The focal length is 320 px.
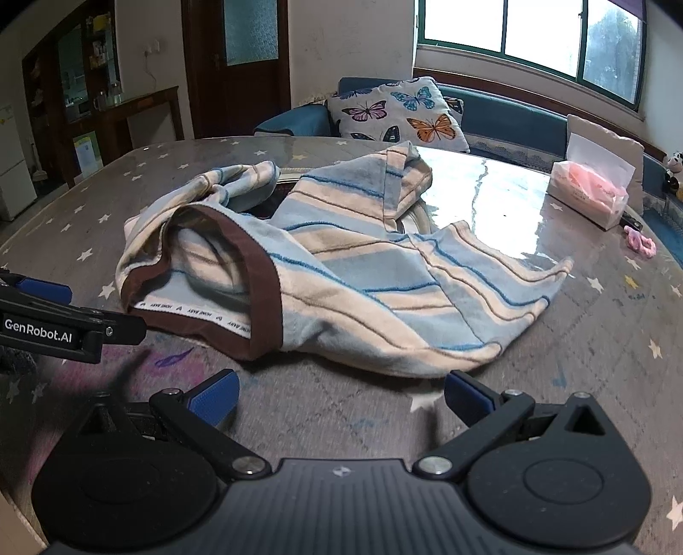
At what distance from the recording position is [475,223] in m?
0.322

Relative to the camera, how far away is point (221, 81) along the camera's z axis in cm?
189.2

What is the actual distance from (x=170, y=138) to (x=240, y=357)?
267.3cm

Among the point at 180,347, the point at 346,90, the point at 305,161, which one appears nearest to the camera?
the point at 180,347

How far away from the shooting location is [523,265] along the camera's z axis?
26.0 centimetres

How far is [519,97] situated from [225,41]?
84.72 inches

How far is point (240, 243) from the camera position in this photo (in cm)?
19.9

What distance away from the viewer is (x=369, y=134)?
131.0cm

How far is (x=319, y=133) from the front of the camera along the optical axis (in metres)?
1.352

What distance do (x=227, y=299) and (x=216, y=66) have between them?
255.3cm

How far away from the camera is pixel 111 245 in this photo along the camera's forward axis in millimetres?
303

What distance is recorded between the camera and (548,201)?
381 mm

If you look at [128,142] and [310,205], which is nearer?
[310,205]

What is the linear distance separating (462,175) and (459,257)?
238mm

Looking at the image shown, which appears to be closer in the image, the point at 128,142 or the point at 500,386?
the point at 500,386

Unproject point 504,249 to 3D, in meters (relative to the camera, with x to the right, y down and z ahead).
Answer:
(0.164, -0.047, 0.285)

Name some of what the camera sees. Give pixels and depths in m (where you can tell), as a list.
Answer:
- pants [363, 290]
- butterfly cushion [397, 112]: 1.303 m
- blue sofa [504, 115]: 1.364 m
- tissue pack [589, 191]: 0.329 m
- pink hair tie [640, 240]

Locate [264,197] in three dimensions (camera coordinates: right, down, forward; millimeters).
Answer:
(-82, -108, 325)
